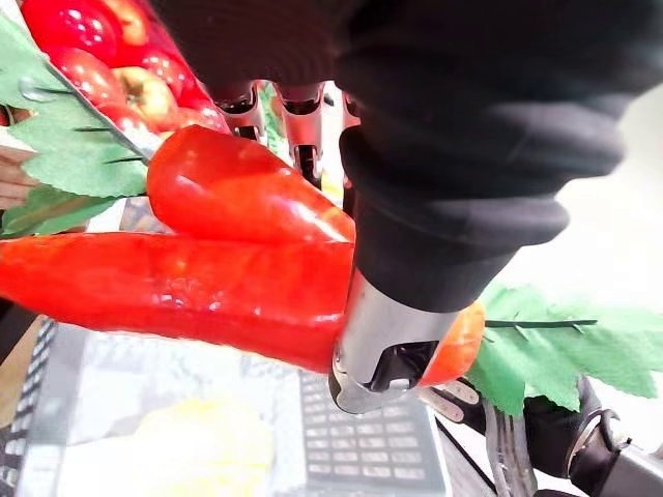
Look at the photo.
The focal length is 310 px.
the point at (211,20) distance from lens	68 mm
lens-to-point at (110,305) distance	116 mm
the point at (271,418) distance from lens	382 mm
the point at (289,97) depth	131 mm
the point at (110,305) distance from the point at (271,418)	320 mm
